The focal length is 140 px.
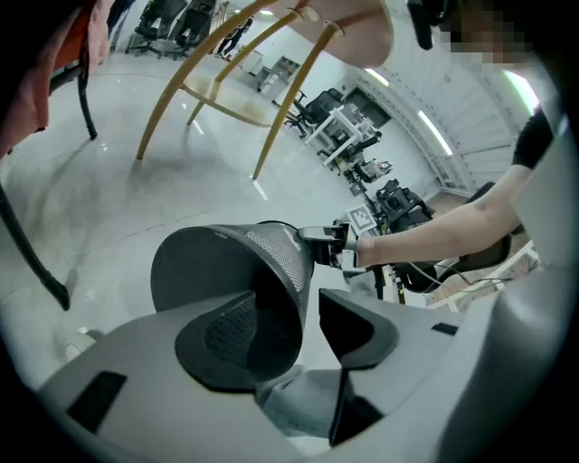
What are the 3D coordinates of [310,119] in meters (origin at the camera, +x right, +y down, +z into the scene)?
(0.393, -1.862, 1.970)

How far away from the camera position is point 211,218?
425 mm

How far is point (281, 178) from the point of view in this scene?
2.947 ft

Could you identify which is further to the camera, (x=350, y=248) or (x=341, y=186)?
(x=341, y=186)

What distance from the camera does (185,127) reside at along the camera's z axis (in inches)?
20.59

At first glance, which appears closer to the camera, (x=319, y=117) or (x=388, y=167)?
(x=319, y=117)

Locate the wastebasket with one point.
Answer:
(226,263)

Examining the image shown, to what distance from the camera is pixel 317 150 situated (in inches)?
101.67

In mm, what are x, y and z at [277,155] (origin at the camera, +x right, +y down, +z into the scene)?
(-88, -600, 1057)

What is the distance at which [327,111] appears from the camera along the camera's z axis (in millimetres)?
1968

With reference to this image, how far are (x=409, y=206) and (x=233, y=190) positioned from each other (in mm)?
995

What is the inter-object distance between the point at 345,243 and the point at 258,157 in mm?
805

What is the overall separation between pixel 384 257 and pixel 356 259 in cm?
7.2

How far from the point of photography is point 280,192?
31.46 inches

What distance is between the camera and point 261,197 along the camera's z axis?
25.67 inches

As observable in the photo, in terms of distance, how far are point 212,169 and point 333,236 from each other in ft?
1.845

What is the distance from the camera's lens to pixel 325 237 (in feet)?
0.971

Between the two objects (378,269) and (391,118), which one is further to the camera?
(391,118)
